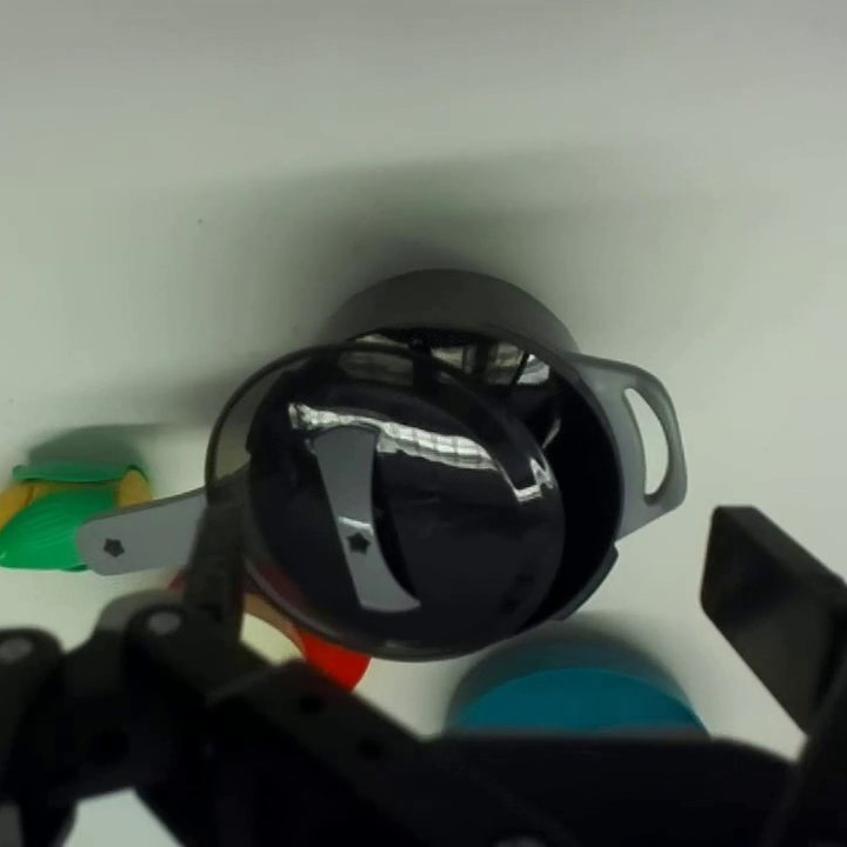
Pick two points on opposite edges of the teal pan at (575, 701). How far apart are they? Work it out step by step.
Real size: about 9.2 cm
Opposite edges: (461, 684), (681, 688)
Size in the image = sqrt((681 - 461)^2 + (688 - 684)^2) = 220 px
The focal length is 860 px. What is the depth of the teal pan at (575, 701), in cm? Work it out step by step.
Depth = focal length * real size / size in the image = 860 * 9.2 / 220 = 36.0 cm
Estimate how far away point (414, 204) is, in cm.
31.7
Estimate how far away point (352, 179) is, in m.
0.316
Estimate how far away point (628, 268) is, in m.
0.318
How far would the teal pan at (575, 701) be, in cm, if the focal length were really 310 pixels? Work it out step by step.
Depth = focal length * real size / size in the image = 310 * 9.2 / 220 = 13.0 cm
